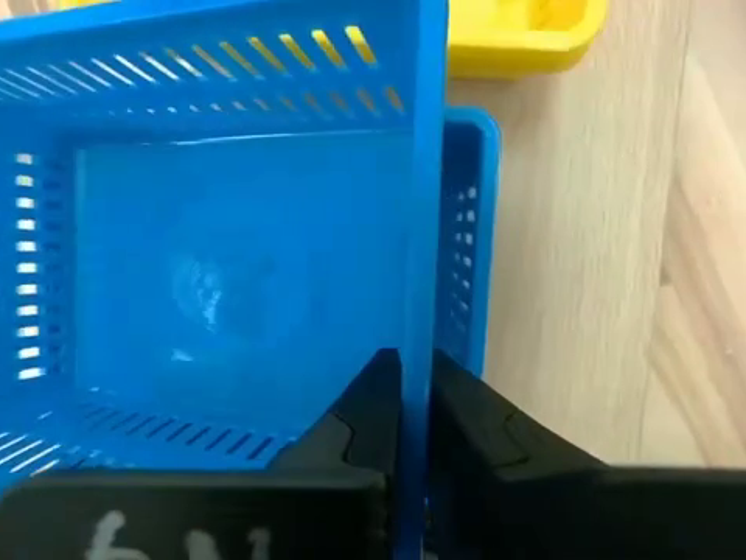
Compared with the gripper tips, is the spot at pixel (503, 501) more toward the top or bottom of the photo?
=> The spot at pixel (503, 501) is nearer the bottom of the photo than the gripper tips.
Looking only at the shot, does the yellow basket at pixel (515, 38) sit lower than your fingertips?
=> No.
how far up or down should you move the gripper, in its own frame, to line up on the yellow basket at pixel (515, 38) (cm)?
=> Move 6.9 centimeters up.
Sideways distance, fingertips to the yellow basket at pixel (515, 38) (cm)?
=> Approximately 2.9 centimeters to the right.
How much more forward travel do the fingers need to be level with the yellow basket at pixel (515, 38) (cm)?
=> Approx. 4.1 centimeters.
